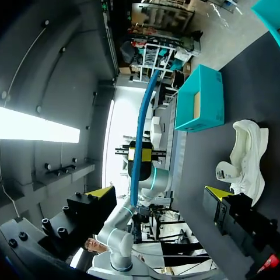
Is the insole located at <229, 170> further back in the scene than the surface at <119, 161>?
No.
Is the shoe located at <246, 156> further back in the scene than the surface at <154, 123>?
No.
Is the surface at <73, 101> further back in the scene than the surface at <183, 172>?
Yes.
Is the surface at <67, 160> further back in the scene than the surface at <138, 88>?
No.
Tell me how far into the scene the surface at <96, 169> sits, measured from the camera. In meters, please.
Approx. 4.97 m.
